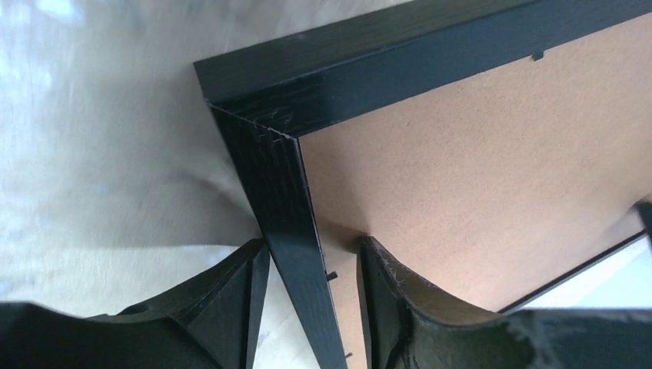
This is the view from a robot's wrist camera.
Q1. Find the distance between pixel (x=361, y=80) and the camera.
A1. 9 cm

Q2. Find the distance between pixel (x=153, y=310) and the camera.
A2. 7 cm

Q3. Find the distance between pixel (x=600, y=299) and the camera.
A3. 69 cm

Q4. Find the distance between pixel (x=475, y=260) and the camera.
A4. 23 cm

Q5. Find the distance between pixel (x=482, y=274) and the camera.
A5. 26 cm

Q6. Find the distance between pixel (x=187, y=252) and the camera.
A6. 14 cm

Q7. i need the depth for pixel (x=280, y=111)
A7. 9 cm

